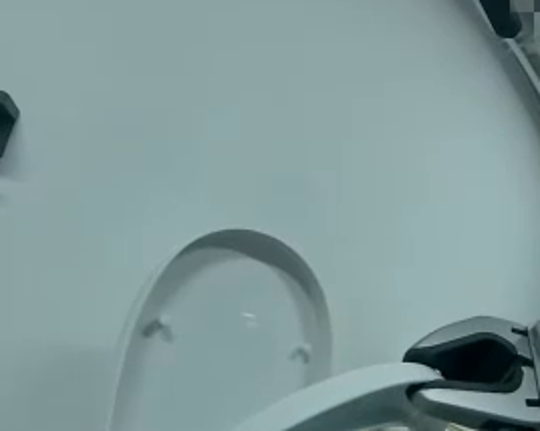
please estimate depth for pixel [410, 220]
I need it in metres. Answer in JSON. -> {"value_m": 1.016}
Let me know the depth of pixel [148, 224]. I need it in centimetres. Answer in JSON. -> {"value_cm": 62.7}
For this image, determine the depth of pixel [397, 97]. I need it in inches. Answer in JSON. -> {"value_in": 40.8}
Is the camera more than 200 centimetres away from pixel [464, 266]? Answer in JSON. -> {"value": false}
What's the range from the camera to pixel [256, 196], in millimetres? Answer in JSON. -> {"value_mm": 750}
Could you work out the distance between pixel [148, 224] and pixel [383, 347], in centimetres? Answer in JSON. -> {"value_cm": 81.8}
